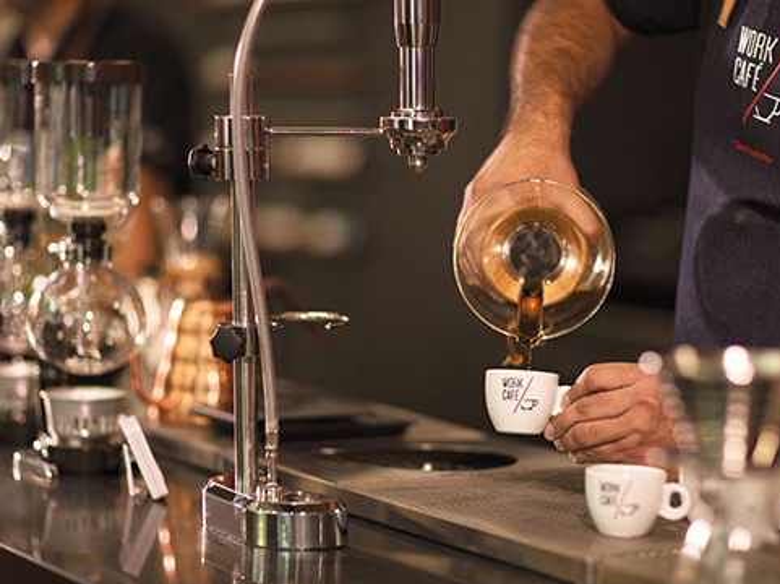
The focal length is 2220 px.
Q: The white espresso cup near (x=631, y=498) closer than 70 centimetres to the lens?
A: No.
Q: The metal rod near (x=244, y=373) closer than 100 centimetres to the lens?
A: No.
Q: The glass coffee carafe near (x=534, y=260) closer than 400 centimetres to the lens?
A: Yes.
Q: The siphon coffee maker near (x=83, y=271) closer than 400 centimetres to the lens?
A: Yes.
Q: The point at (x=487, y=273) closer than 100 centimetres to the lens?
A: No.
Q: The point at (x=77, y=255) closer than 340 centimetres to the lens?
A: Yes.
